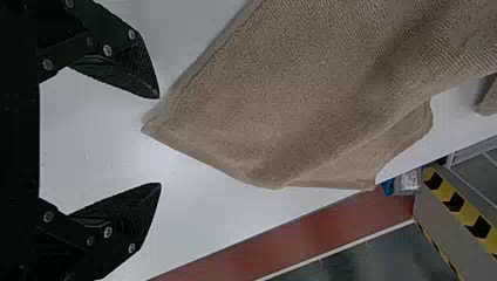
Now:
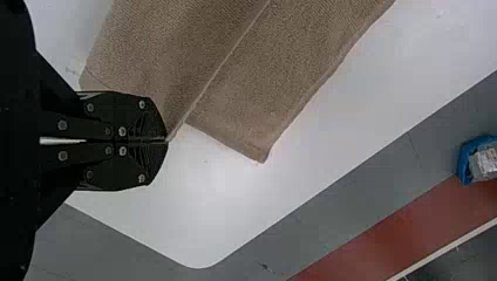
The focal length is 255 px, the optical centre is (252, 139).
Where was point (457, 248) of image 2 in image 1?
[366, 242]
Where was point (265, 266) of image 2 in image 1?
hidden
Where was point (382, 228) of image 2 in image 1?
[311, 220]
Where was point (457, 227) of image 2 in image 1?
[371, 226]
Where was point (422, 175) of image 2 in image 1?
hidden
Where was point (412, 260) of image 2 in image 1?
[329, 247]
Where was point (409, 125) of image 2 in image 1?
[340, 196]
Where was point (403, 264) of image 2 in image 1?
[321, 249]
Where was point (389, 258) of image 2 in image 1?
[311, 244]
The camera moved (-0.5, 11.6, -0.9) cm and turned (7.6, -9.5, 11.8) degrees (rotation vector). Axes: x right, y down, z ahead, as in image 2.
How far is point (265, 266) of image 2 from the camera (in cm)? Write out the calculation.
In image 1: hidden, so can't triangulate
Depth ≈ 180.3 cm
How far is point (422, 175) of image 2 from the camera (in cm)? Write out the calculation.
In image 1: hidden, so can't triangulate
Depth ≈ 167.9 cm
